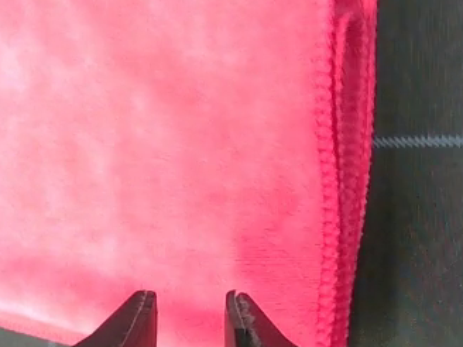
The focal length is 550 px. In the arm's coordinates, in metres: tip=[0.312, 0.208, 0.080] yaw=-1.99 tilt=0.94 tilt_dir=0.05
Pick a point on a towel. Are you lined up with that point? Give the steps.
Towel: at (50, 141)
Going straight down, the gripper lands at: (262, 288)
Offset right in the image ≈ -0.097 m
Offset up in the image ≈ 0.054 m
Image right, in the arm's axes = (cos(yaw), sin(yaw)) = (cos(-1.99), sin(-1.99)) = (-0.407, -0.913)
Image up, in the arm's axes = (-sin(yaw), cos(yaw)) = (0.913, -0.407)
Move = offset right · image right + offset up · image up = -0.097 · (-0.407, -0.913) + 0.054 · (0.913, -0.407) = (0.089, 0.067) m
Goal = tip + move = (0.312, 0.208) + (0.089, 0.067) = (0.401, 0.275) m
Distance to move = √(0.089² + 0.067²) = 0.111 m
Lined up (within 0.02 m)? 0.111 ≥ 0.02, so no
